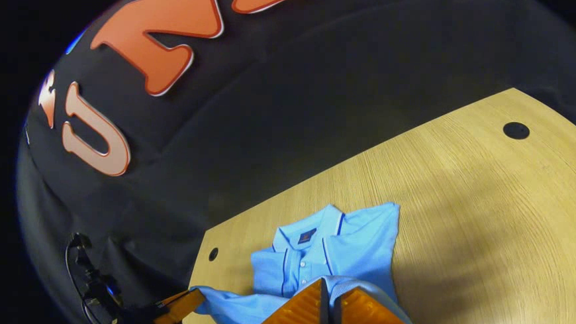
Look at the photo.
[request] Compute the depth of the shirt at column 331, row 248 in camera coordinates. Give it in meters. No need to be exact. Answer in JSON.
[reply] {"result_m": 0.30}
[request] depth of the spot at pixel column 372, row 234
Give it in meters. No need to be exact. Answer in JSON.
[reply] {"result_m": 0.27}
[request] In this picture, how far from the camera is the spot at pixel column 400, row 195 (meters)? No need to be exact. Answer in JSON.
[reply] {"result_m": 0.30}
[request] How far is the spot at pixel column 336, row 192 from me, looking through this camera (meters)? No need to be exact. Answer in JSON.
[reply] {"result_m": 0.42}
